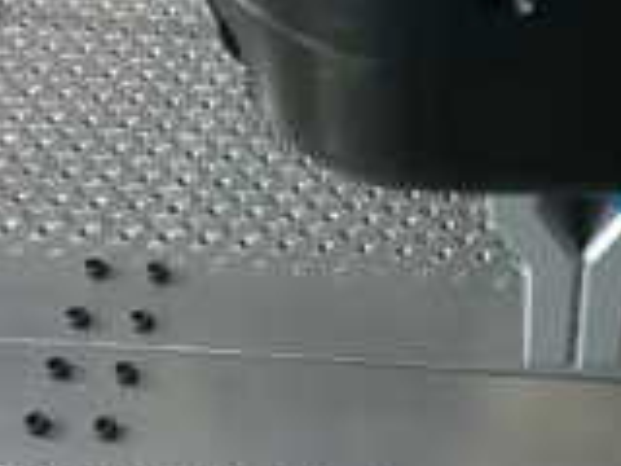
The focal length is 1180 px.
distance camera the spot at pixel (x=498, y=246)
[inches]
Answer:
23.1in
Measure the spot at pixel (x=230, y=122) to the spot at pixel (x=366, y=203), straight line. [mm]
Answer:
99mm
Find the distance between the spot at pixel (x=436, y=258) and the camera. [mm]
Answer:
585mm
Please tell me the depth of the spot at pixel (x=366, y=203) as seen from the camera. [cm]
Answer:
61.5cm
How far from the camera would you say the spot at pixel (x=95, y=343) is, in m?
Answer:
0.567m
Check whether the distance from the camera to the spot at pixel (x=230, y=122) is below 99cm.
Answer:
yes
